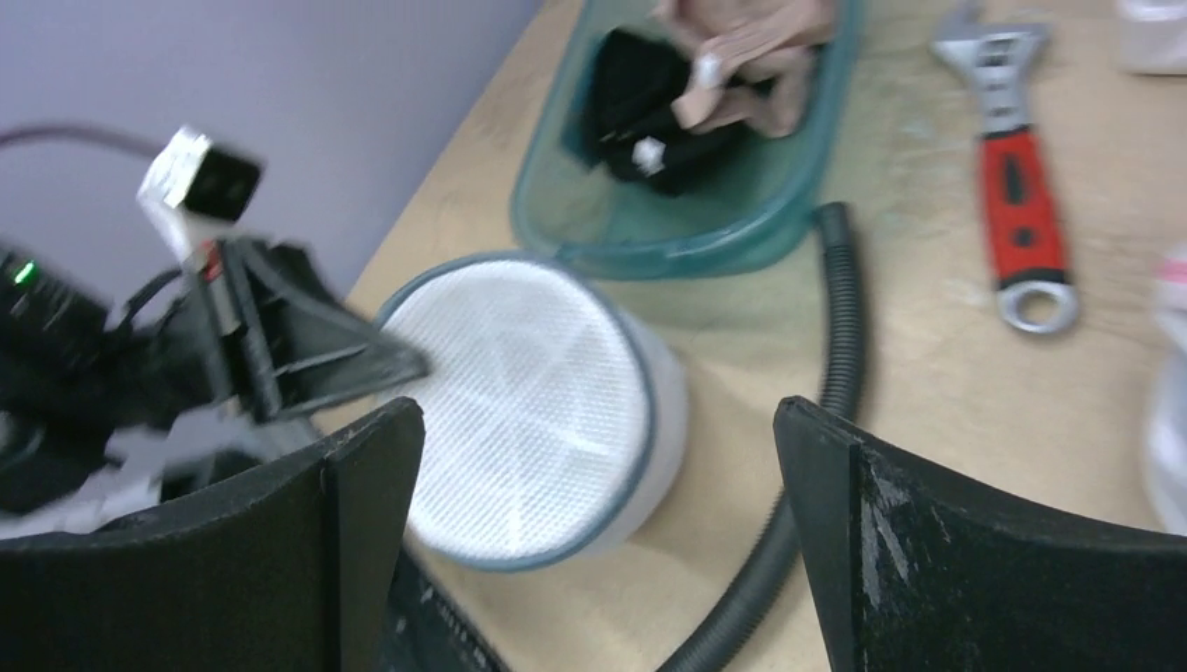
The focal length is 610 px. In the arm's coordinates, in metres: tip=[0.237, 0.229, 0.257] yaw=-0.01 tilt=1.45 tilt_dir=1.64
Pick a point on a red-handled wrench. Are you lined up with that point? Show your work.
Red-handled wrench: at (987, 49)
Spot straight below the gripper: (851, 567)
Gap right in the picture: about 0.154 m
Gap up in the picture: about 0.303 m
Picture right, in the arm's axes = (cos(yaw), sin(yaw)) = (cos(-0.01), sin(-0.01)) = (1.000, -0.010)
Picture up, in the arm's axes = (-sin(yaw), cos(yaw)) = (0.010, 1.000)
Move = gap right * picture right + gap up * picture up = 0.154 * (1.000, -0.010) + 0.303 * (0.010, 1.000) = (0.157, 0.301) m
Goal = tip + move = (0.237, 0.229) + (0.157, 0.301) = (0.394, 0.530) m
Length of the move = sqrt(0.157^2 + 0.301^2) = 0.339 m
Lined up (within 0.02 m)? 0.339 >= 0.02, so no
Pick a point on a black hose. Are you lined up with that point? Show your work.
Black hose: at (714, 643)
Spot straight below the gripper: (851, 567)
Gap right in the picture: about -0.075 m
Gap up in the picture: about -0.035 m
Picture right, in the arm's axes = (cos(yaw), sin(yaw)) = (cos(-0.01), sin(-0.01)) = (1.000, -0.010)
Picture up, in the arm's axes = (-sin(yaw), cos(yaw)) = (0.010, 1.000)
Move = gap right * picture right + gap up * picture up = -0.075 * (1.000, -0.010) + (-0.035) * (0.010, 1.000) = (-0.075, -0.034) m
Goal = tip + move = (0.237, 0.229) + (-0.075, -0.034) = (0.162, 0.195) m
Length of the move = sqrt((-0.075)^2 + (-0.034)^2) = 0.082 m
Lined up (within 0.02 m)? 0.082 >= 0.02, so no
